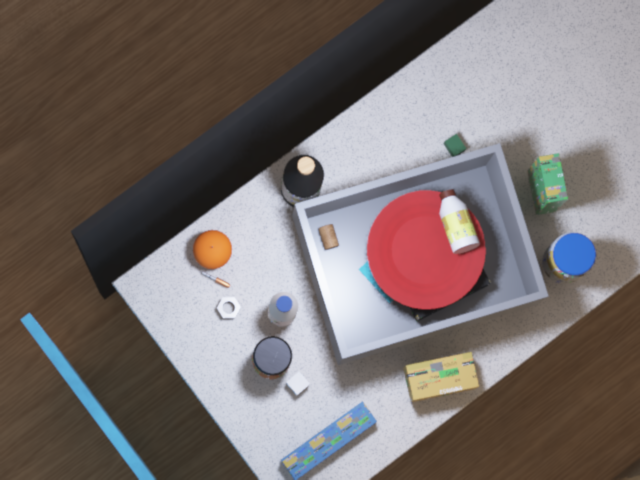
The surface at [219, 194] and the surface at [277, 354]: distance?
A) 3 ft
B) 2 ft
A)
Depth reading at the box at pixel [547, 184]?
A) 3 ft
B) 7 ft
C) 15 ft
C)
How far does the bottle at pixel [457, 223] lie from the point of view of this shot?
A) 2 ft
B) 15 ft
C) 8 ft
D) 4 ft
B)
